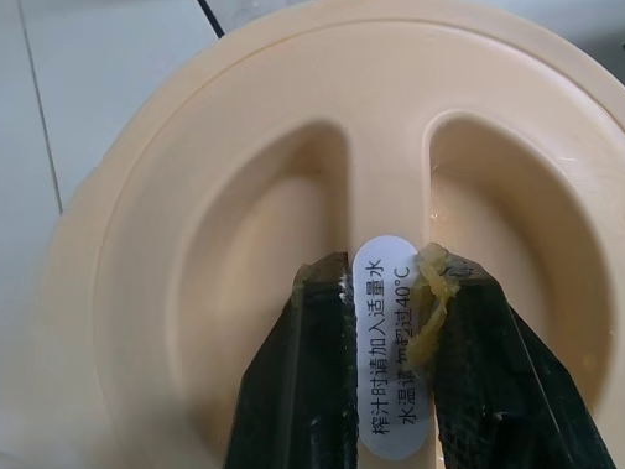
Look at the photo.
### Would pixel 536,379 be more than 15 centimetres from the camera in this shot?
no

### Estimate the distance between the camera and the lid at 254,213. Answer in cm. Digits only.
11.6

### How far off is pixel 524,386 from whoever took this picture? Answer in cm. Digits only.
6.3

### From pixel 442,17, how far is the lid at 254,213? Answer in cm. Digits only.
6.3

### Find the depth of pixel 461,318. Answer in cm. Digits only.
7.4

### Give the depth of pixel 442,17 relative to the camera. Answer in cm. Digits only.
11.0

